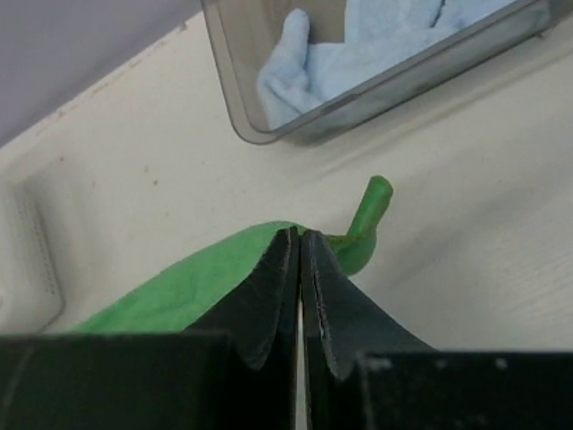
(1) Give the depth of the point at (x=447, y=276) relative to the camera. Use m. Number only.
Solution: 0.471
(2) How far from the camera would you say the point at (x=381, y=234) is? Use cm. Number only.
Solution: 51.1
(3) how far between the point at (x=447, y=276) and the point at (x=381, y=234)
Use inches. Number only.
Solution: 2.9
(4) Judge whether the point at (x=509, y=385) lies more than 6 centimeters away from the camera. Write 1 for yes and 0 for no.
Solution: 0
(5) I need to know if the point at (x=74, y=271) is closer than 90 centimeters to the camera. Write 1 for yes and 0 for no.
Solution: 1
